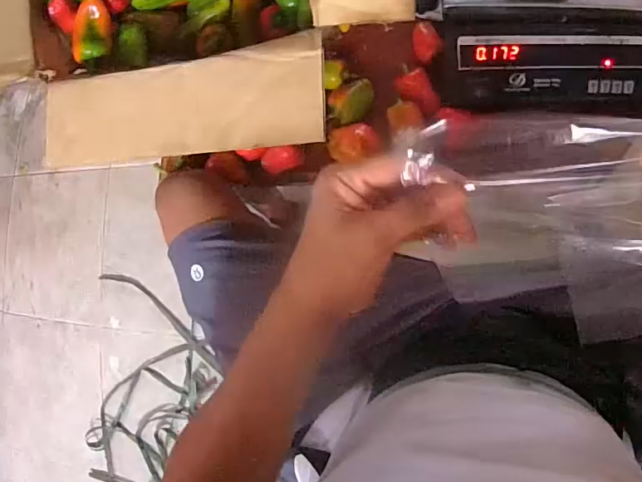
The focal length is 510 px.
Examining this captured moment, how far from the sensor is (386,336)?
0.47 meters

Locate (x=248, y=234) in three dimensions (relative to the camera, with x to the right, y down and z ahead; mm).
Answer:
(-81, -6, 565)

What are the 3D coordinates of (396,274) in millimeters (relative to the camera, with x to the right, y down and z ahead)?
(67, 30, 451)

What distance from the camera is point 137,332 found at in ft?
3.87

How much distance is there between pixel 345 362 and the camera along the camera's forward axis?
485mm

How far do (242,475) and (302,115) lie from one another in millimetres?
284

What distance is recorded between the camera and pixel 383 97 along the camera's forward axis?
1.975 ft

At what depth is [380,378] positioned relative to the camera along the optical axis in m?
0.48

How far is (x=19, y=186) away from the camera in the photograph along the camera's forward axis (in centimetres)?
137.4

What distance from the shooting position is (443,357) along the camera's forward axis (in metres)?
0.46

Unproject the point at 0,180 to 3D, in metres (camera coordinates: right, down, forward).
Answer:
(-1.038, -0.150, 1.403)

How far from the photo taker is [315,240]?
0.31 m

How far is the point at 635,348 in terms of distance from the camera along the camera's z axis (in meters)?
0.41

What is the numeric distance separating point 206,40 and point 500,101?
1.136 ft
